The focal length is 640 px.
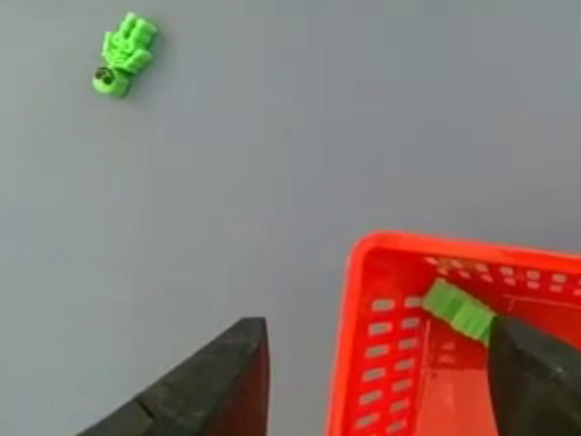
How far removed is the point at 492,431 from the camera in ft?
0.677

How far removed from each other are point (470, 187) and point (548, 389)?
141 millimetres

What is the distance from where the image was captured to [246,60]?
0.253 meters

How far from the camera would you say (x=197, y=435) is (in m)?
0.065

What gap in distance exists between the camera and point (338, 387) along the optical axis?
0.570 feet

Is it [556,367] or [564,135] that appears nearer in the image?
[556,367]

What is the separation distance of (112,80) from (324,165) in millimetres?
98

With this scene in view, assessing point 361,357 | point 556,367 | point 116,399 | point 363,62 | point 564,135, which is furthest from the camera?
point 116,399

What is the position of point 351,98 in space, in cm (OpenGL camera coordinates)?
(2.3, 4.3, -23.5)

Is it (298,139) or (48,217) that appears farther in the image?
(48,217)

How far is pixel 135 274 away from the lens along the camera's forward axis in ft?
0.873

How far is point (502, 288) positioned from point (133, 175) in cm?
15.4

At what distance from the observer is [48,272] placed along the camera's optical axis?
0.930ft

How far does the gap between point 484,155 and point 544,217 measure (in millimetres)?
28

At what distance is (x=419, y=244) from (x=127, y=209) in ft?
0.476

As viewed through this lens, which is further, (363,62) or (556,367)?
(363,62)

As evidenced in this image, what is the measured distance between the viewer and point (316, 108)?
24.0 centimetres

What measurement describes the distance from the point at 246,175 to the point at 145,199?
0.153ft

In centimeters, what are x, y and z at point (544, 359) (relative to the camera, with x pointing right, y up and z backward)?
(3.5, -1.9, -8.6)

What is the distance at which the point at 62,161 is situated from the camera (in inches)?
11.21

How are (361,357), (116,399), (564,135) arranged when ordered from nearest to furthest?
(361,357) < (564,135) < (116,399)

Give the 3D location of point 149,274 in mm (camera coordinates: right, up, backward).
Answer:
(-57, -23, -264)

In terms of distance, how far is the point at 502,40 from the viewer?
0.215 metres
